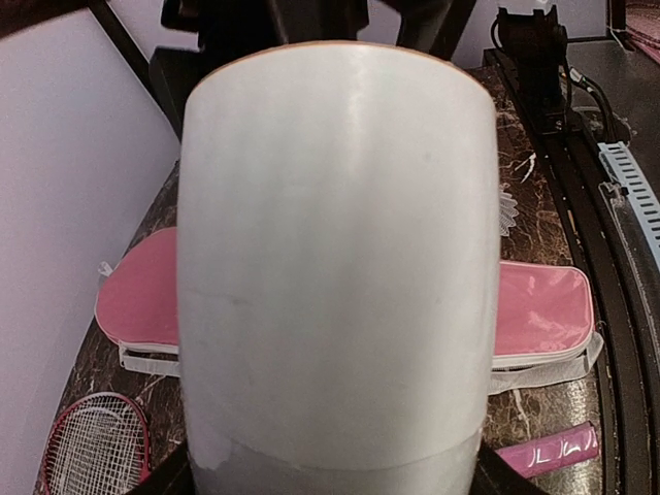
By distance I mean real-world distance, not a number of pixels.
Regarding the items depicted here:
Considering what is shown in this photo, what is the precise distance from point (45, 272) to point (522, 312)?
2.263 ft

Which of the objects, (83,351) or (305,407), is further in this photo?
(83,351)

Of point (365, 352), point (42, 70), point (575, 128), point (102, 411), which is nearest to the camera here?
point (365, 352)

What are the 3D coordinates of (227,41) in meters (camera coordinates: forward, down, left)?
(0.127, -0.086, 0.039)

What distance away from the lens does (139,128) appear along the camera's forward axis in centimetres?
72.1

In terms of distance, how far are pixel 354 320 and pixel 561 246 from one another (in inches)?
13.03

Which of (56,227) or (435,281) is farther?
(56,227)

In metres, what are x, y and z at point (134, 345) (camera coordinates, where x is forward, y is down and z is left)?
(0.415, 0.129, 0.248)

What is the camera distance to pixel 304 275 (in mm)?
49

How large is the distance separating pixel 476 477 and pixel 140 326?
47.0 cm

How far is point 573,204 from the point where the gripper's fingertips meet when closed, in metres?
0.356

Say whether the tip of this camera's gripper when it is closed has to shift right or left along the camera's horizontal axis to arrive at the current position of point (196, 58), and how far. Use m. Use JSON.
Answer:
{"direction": "left", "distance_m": 0.053}

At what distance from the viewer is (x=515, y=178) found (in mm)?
361

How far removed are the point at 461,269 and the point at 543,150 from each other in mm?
428

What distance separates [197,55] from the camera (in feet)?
0.409

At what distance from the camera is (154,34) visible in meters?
0.657

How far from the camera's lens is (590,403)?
200 millimetres

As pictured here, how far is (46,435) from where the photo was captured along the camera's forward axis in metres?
0.423

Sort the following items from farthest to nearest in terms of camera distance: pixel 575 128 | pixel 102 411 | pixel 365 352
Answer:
pixel 102 411 > pixel 575 128 > pixel 365 352

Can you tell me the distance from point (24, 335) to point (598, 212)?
81.8 centimetres

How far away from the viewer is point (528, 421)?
0.217 m

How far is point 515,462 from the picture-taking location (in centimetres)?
18.7

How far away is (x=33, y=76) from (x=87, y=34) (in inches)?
7.29

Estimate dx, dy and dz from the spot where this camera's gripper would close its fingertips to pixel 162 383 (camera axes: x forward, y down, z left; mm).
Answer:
(290, 110, 197)

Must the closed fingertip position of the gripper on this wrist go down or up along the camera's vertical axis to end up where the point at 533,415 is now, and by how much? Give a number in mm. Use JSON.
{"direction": "down", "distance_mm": 73}

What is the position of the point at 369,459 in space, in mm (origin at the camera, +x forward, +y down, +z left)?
(49, 33, -8)

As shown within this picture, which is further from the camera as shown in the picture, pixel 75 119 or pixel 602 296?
pixel 75 119
